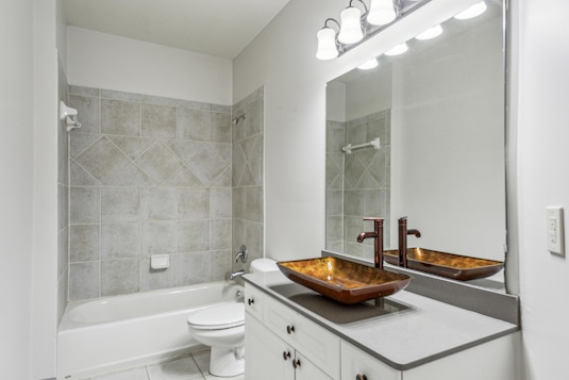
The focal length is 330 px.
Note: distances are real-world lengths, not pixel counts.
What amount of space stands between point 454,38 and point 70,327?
284cm

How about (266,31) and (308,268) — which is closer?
(308,268)

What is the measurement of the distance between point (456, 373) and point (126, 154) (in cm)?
302

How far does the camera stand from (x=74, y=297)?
9.36 ft

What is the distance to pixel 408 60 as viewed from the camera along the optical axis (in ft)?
5.09

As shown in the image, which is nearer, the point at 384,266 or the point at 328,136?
the point at 384,266

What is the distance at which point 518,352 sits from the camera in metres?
1.04

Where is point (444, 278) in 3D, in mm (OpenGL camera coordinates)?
(665, -368, -1340)

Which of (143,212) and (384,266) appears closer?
(384,266)

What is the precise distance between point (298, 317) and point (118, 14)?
9.05 feet

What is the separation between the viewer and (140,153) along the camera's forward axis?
10.2 feet

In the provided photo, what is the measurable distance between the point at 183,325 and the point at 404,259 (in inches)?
72.8

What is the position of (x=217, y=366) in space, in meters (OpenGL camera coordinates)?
(-0.46, -1.22, -2.23)

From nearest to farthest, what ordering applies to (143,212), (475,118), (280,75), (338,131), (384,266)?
(475,118) < (384,266) < (338,131) < (280,75) < (143,212)

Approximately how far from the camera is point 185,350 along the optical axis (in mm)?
2524

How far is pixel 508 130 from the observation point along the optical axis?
1.15m

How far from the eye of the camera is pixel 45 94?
6.99ft

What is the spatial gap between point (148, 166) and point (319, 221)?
1891mm

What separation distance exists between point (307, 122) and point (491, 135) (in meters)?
1.23

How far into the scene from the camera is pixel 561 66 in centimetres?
86

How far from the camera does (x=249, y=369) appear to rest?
166 cm

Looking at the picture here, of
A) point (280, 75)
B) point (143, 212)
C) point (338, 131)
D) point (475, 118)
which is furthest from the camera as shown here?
point (143, 212)

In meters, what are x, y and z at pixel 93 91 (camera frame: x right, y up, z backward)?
(-1.68, 0.87, -2.94)
